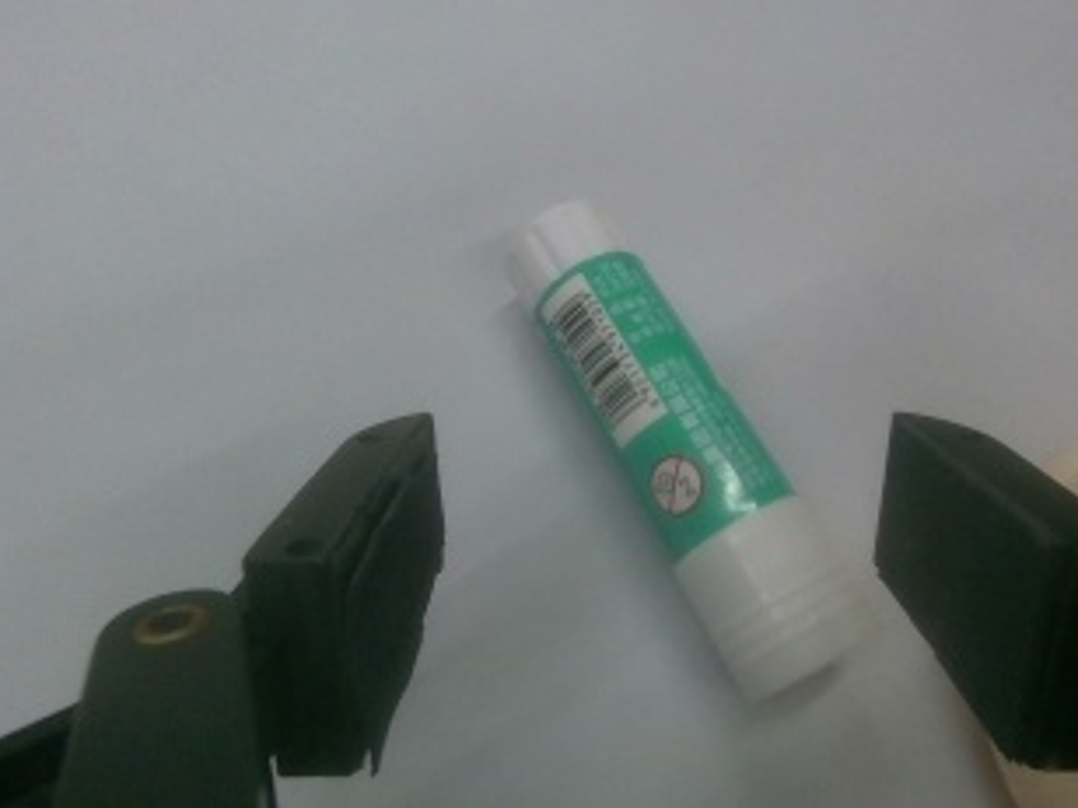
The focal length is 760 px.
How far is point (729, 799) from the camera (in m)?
0.125
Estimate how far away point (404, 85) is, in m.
0.192
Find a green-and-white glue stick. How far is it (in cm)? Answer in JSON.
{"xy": [764, 582], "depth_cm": 11.9}
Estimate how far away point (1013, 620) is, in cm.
7.5
